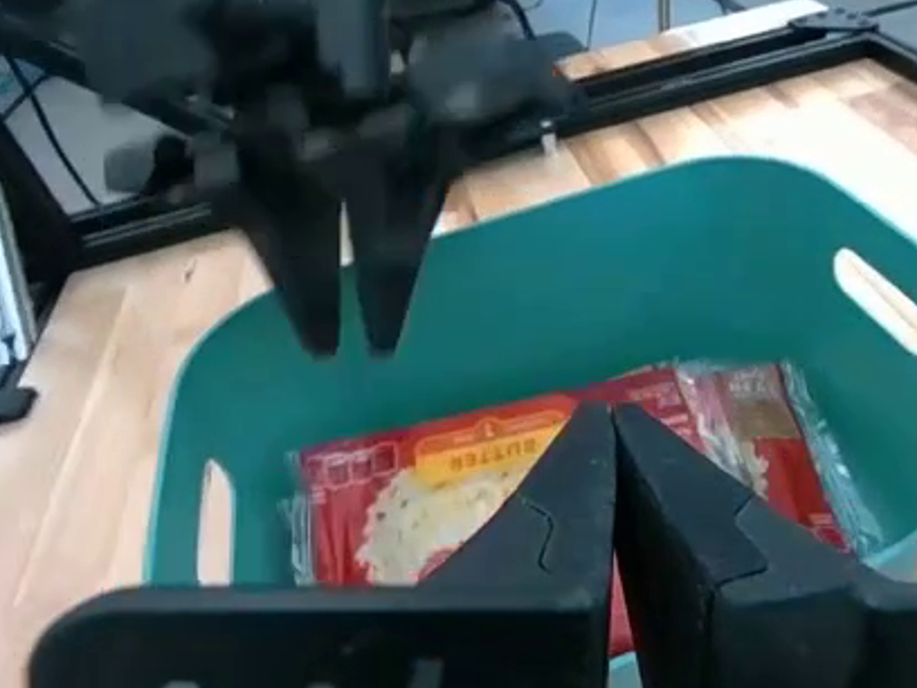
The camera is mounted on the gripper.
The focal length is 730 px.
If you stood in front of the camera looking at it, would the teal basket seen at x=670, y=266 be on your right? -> No.
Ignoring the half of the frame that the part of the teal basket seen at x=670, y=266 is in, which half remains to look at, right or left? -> Left.
